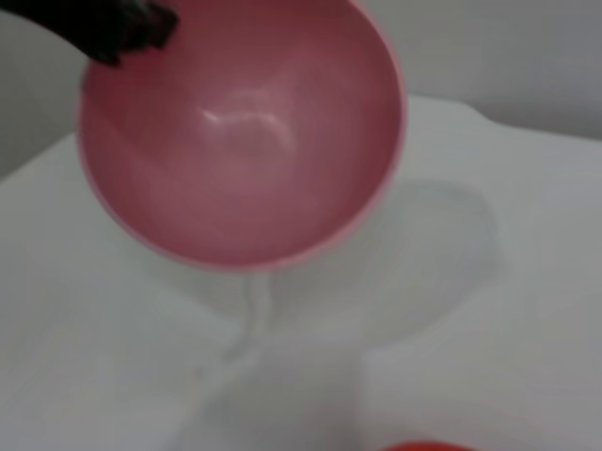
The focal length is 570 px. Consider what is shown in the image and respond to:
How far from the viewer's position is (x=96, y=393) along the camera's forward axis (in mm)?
348

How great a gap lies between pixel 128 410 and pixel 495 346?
21.2 cm

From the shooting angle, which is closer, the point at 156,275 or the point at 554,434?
the point at 554,434

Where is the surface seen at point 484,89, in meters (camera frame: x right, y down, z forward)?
(0.148, -0.114, 0.477)

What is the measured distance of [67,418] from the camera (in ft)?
1.11

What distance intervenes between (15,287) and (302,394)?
264 mm

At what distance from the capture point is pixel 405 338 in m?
0.33

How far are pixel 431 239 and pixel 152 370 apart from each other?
0.20 meters

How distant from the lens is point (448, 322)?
0.33 m

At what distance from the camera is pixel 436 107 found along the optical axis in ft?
1.69

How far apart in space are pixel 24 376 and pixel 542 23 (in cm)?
43.0

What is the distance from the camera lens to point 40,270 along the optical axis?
456 millimetres

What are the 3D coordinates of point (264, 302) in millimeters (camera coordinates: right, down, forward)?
(-28, 50, 376)

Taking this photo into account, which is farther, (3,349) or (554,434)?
(3,349)

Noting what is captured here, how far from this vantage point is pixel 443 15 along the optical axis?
451 mm

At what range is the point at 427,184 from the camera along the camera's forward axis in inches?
17.21

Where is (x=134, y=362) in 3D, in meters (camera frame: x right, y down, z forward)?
(-0.108, 0.085, 0.360)

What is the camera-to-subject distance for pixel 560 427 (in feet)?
0.89

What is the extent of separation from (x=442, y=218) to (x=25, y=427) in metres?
0.30

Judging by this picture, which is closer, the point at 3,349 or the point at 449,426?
the point at 449,426

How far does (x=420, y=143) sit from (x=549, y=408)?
0.839ft
